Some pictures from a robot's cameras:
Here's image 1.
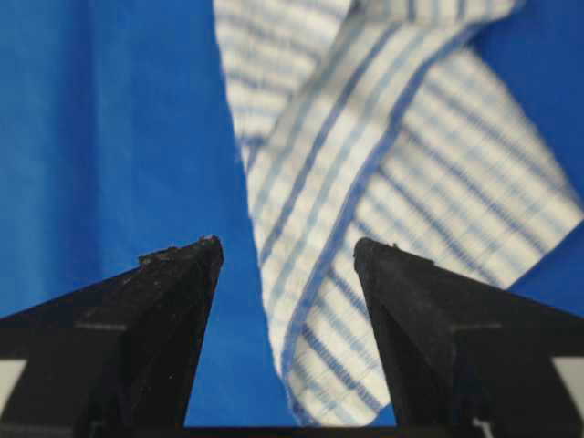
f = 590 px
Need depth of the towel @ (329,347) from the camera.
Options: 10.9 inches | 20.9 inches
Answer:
10.9 inches
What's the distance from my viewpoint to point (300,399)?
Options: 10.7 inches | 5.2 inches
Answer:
10.7 inches
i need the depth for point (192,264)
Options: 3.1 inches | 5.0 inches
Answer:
5.0 inches
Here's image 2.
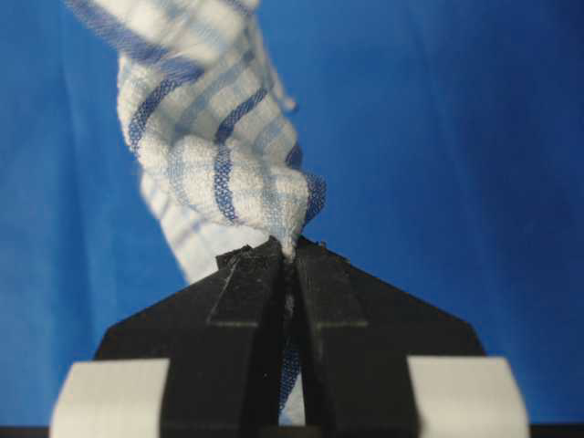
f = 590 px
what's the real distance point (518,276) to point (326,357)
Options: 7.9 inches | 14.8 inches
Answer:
14.8 inches
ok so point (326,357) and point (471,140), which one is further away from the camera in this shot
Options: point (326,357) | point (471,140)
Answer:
point (471,140)
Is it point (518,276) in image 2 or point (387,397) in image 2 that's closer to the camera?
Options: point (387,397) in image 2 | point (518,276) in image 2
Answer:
point (387,397) in image 2
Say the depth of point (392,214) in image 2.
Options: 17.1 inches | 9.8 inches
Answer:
17.1 inches
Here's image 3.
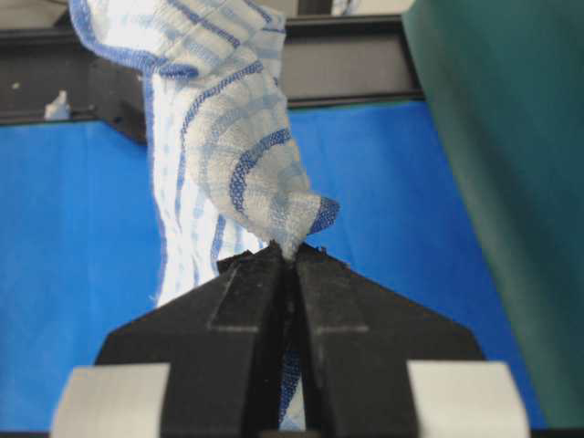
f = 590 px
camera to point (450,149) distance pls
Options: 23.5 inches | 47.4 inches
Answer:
23.5 inches
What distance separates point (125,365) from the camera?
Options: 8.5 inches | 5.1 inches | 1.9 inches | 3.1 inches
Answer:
3.1 inches
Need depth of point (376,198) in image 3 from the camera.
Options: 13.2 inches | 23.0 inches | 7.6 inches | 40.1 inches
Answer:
23.0 inches
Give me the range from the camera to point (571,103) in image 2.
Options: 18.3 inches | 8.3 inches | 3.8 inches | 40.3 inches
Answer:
18.3 inches
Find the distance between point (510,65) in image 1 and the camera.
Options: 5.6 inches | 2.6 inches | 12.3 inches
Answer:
12.3 inches
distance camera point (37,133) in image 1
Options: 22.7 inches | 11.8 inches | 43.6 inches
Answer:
11.8 inches
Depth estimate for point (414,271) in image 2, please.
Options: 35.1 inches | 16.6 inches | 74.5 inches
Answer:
16.6 inches
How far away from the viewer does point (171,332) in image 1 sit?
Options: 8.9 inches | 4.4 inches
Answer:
4.4 inches
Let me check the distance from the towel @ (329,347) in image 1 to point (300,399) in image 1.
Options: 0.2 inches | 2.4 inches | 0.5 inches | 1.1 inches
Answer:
1.1 inches
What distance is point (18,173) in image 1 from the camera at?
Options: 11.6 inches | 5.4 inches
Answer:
11.6 inches
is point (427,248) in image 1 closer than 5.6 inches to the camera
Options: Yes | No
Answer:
No
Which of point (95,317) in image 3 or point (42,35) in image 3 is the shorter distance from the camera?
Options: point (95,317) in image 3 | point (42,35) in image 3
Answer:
point (95,317) in image 3
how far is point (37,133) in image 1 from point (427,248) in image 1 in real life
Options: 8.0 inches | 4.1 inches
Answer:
8.0 inches
